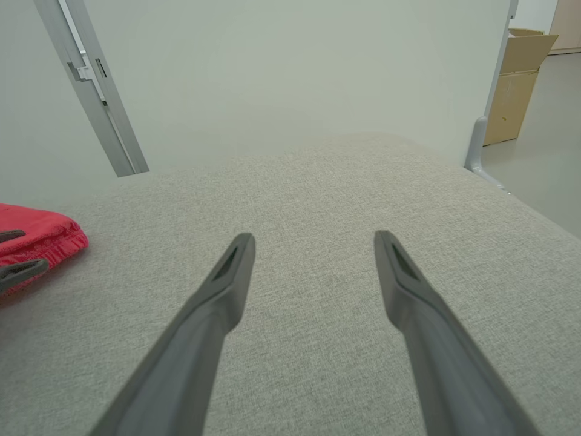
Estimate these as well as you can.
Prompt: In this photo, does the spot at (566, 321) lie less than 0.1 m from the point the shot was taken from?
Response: no

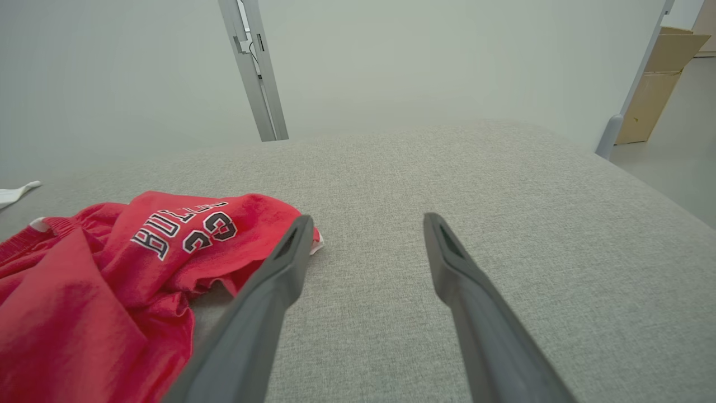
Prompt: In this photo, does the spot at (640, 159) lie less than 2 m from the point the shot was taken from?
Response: yes

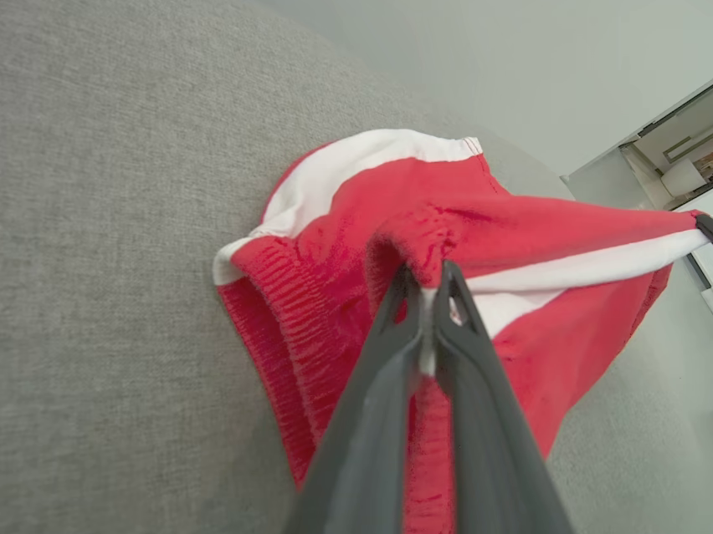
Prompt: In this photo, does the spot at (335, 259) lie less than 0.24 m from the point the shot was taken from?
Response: yes

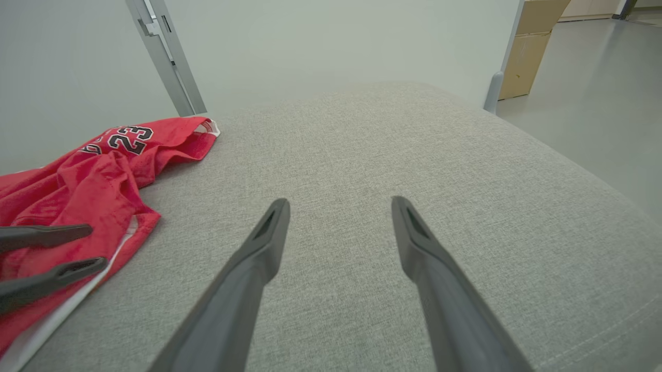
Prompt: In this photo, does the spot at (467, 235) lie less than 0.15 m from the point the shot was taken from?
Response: no

